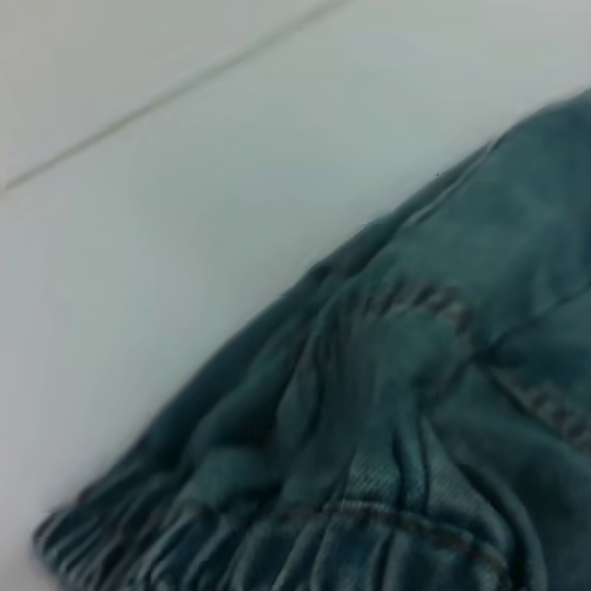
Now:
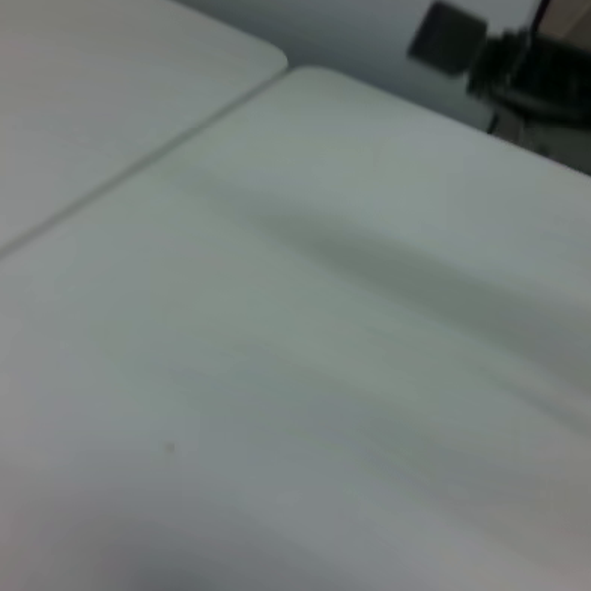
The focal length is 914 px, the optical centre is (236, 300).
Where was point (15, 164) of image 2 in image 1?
out of view
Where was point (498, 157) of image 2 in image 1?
out of view
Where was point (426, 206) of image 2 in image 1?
out of view
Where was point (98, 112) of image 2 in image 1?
out of view
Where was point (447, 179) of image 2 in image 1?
out of view
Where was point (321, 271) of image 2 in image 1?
out of view
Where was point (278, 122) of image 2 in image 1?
out of view
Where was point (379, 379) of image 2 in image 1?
out of view
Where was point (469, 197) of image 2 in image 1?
out of view
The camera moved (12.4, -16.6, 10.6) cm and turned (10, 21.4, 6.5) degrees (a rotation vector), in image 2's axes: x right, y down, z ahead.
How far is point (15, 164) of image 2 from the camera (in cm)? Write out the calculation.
Same point in image 1: out of view, so can't triangulate
Depth ~ 55.4 cm
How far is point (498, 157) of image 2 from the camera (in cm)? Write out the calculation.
Same point in image 1: out of view, so can't triangulate
Depth ~ 65.1 cm
